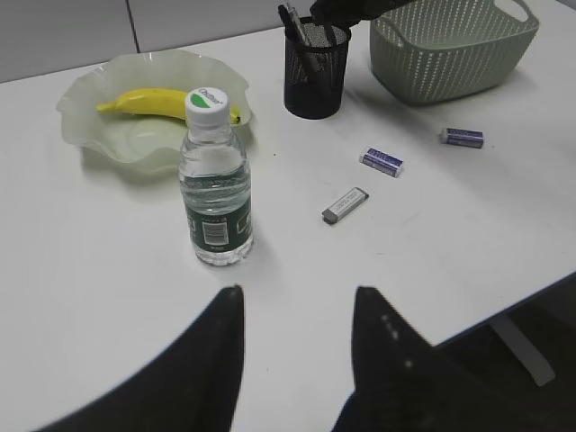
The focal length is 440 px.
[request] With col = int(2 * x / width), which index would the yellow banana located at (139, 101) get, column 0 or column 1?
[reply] Column 0.
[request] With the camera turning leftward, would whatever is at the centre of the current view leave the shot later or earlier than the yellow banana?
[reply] Earlier.
